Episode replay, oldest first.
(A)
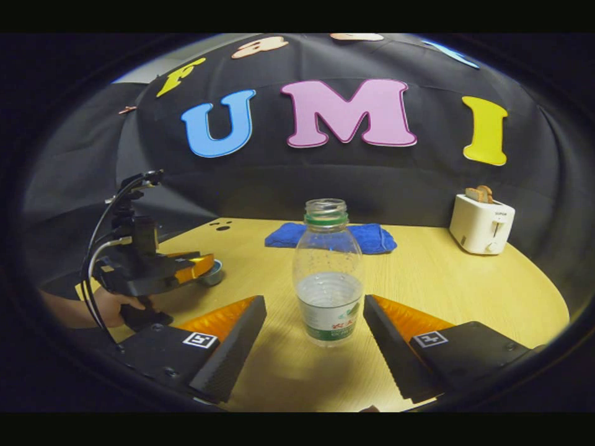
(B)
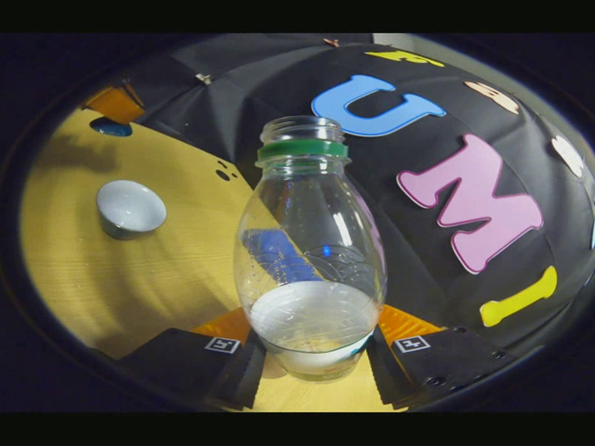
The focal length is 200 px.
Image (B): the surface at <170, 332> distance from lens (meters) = 0.067
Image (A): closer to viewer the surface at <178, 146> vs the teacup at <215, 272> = teacup at <215, 272>
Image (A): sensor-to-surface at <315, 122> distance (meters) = 0.506
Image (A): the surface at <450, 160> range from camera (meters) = 0.428
